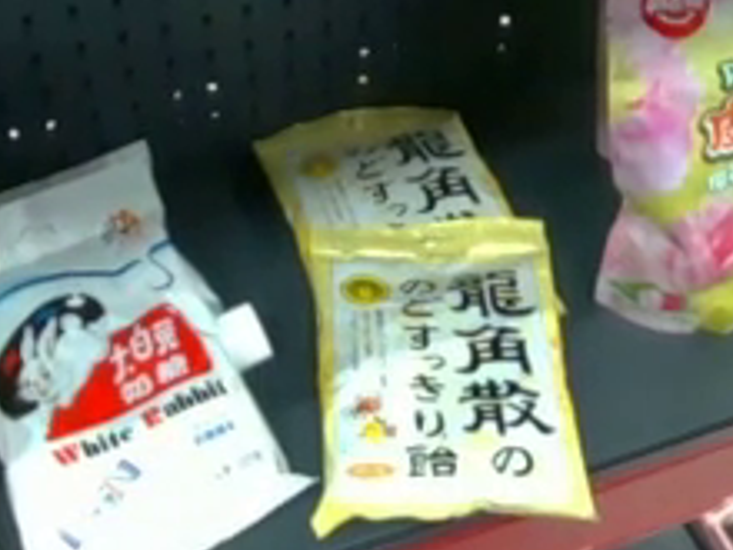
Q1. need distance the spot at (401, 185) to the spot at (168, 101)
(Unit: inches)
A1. 5.7

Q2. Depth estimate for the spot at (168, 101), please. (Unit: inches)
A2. 25.2

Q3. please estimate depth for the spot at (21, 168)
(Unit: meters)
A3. 0.631

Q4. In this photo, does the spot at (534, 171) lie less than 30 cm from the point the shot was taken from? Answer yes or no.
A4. no

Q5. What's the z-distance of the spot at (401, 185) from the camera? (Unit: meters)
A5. 0.647

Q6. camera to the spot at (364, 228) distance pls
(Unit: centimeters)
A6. 62.3

